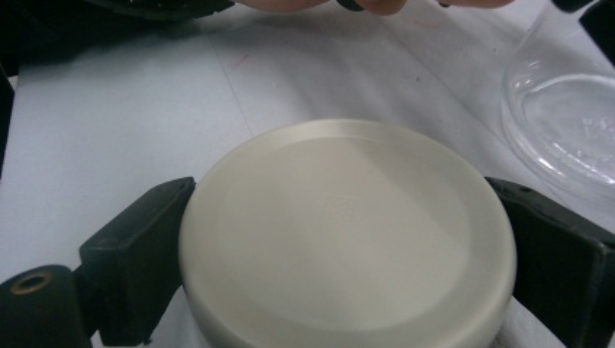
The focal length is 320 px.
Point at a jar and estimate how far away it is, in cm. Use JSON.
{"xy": [566, 123], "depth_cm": 13.1}
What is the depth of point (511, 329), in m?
0.09
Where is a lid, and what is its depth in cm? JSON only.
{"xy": [348, 232], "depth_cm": 7.0}
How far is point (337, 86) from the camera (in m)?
0.15
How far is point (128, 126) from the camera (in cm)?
14.7
